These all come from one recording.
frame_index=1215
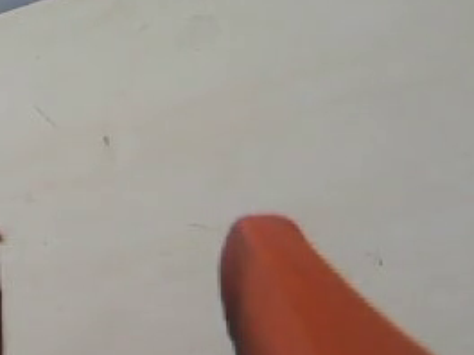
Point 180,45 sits 59.0 centimetres from the camera.
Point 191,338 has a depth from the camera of 43.9 centimetres.
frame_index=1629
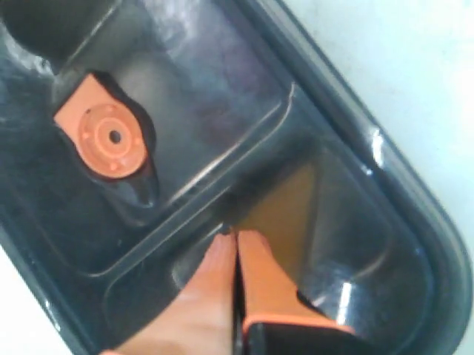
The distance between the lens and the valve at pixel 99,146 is 14.9 centimetres.
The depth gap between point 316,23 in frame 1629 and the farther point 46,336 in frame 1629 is 8.9 centimetres.
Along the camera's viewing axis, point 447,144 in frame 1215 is 48.3 centimetres out.
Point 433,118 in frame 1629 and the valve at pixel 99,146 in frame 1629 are 14.4 centimetres apart.
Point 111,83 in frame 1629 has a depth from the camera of 14.9 centimetres.
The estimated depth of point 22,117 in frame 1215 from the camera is 57.9 centimetres.
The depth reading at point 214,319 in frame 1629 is 7.0 centimetres.
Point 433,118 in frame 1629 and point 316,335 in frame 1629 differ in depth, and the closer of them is point 316,335 in frame 1629.
